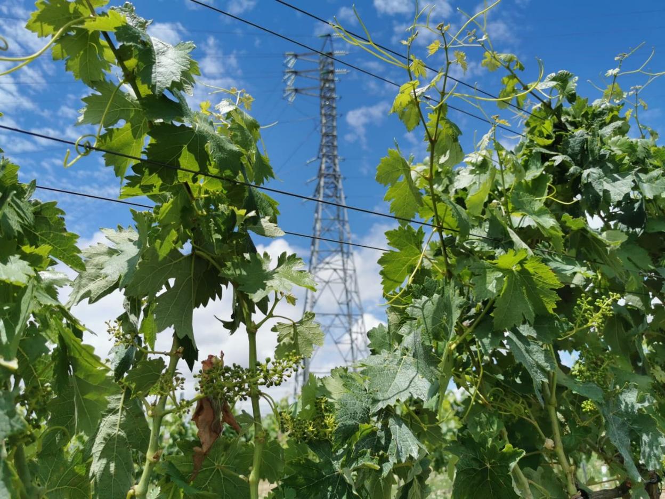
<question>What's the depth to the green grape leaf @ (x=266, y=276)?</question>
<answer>119.1 centimeters.</answer>
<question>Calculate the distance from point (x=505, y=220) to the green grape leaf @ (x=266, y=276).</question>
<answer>52.9 centimeters.</answer>
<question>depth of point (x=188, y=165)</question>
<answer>118.1 centimeters.</answer>
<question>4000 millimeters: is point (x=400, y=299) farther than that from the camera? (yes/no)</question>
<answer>No.</answer>
